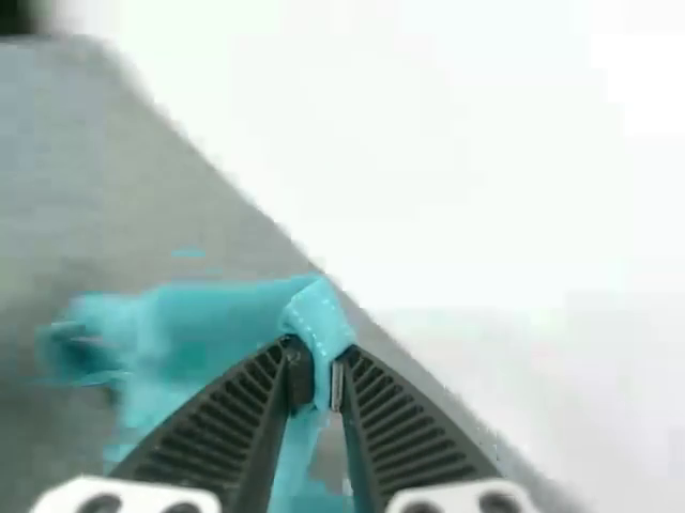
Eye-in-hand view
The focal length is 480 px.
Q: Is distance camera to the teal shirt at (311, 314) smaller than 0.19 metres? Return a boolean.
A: true
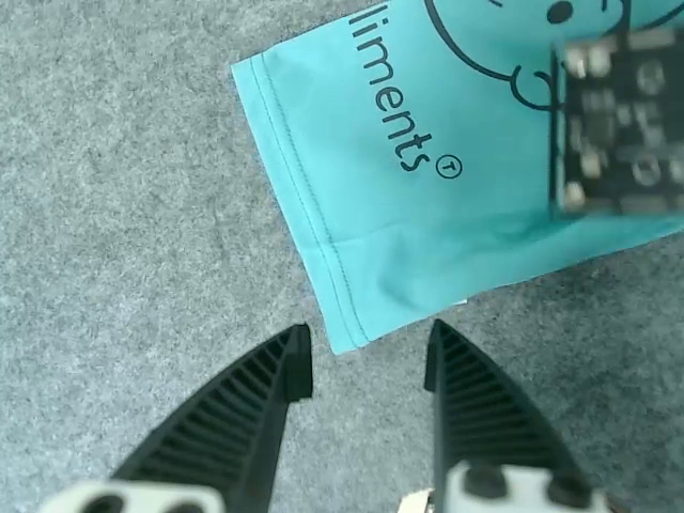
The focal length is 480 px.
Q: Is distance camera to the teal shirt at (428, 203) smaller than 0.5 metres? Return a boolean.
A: true
